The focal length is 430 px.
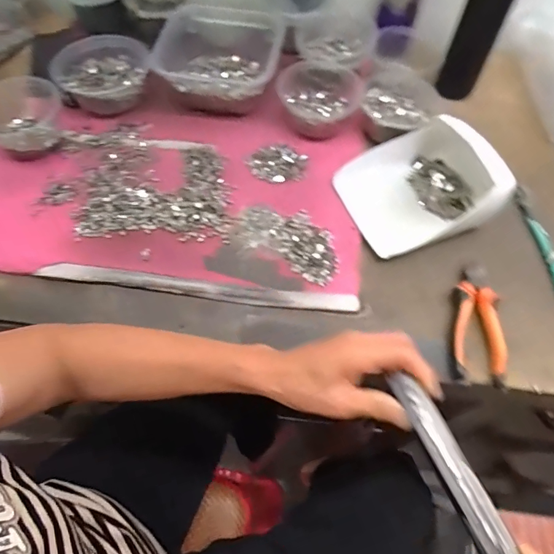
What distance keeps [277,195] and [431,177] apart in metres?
0.207

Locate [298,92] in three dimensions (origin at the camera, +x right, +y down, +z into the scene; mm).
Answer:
(32, -270, 631)

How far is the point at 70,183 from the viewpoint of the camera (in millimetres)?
571

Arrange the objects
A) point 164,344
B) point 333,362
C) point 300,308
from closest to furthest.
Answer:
point 333,362
point 164,344
point 300,308

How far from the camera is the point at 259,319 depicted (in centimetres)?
50.4

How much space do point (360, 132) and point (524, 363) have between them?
0.370 meters

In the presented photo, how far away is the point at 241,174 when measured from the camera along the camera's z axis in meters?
0.592

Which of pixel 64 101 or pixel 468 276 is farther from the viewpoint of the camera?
pixel 64 101

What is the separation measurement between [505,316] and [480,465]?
708 millimetres

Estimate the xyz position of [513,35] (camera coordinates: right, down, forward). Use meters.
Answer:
(0.396, -0.404, 0.721)

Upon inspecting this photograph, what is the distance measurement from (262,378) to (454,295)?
10.42 inches

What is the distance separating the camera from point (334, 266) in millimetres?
517

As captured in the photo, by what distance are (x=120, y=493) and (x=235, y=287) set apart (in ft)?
0.914

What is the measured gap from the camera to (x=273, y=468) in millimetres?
1036

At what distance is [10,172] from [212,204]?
0.278m

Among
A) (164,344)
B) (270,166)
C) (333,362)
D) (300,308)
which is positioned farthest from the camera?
(270,166)

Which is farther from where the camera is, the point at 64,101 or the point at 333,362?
the point at 64,101

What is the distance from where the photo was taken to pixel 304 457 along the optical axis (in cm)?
100.3

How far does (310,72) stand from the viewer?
61.9 cm

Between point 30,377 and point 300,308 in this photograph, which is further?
point 300,308

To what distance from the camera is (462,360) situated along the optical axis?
462 mm

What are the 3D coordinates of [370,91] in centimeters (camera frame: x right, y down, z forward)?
(13.7, -27.1, 62.8)

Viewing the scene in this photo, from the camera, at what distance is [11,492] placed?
11.54 inches
